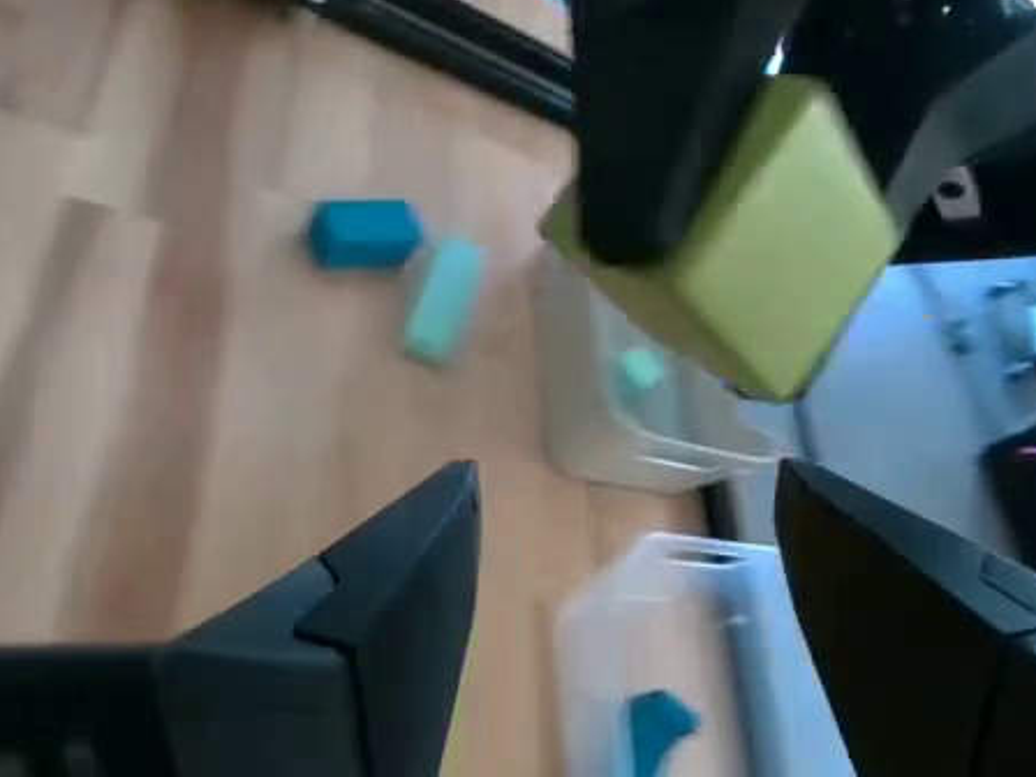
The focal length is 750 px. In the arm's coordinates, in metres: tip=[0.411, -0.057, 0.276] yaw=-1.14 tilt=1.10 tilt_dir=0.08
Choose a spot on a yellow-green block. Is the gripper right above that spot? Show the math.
Yellow-green block: at (766, 234)
Going straight down, the gripper lands at: (200, 755)
Offset right in the picture ≈ -0.001 m
Offset up in the picture ≈ 0.026 m
Picture right, in the arm's axes = (cos(yaw), sin(yaw)) = (cos(-1.14), sin(-1.14)) = (0.418, -0.909)
Picture up, in the arm's axes = (-sin(yaw), cos(yaw)) = (0.909, 0.418)
Move = offset right × picture right + offset up × picture up = -0.001 × (0.418, -0.909) + 0.026 × (0.909, 0.418) = (0.023, 0.012) m
New position = tip + move = (0.411, -0.057) + (0.023, 0.012) = (0.434, -0.045) m
Distance to move = √(0.023² + 0.012²) = 0.026 m
Lined up (within 0.02 m)? 0.026 ≥ 0.02, so no
